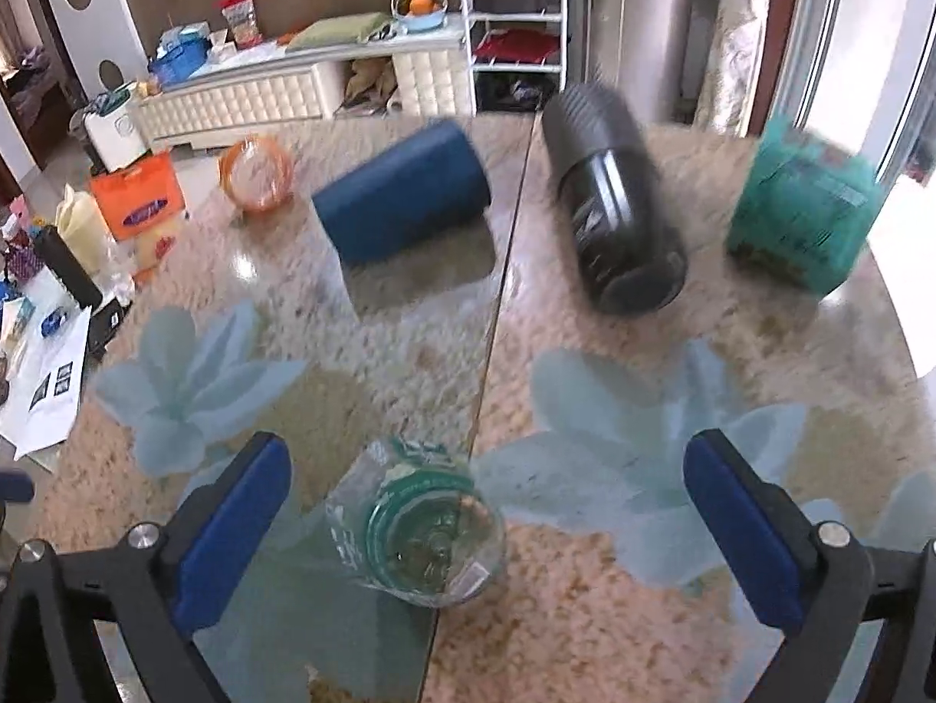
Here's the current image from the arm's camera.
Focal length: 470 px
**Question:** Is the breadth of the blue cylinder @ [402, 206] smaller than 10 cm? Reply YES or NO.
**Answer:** YES.

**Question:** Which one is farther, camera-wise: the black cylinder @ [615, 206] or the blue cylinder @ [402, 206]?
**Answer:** The blue cylinder.

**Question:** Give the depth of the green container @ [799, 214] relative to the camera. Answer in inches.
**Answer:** About 9.7 in.

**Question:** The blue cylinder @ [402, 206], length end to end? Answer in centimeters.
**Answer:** About 11.6 cm.

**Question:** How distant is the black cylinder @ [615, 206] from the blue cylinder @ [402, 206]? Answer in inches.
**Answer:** About 5.6 in.

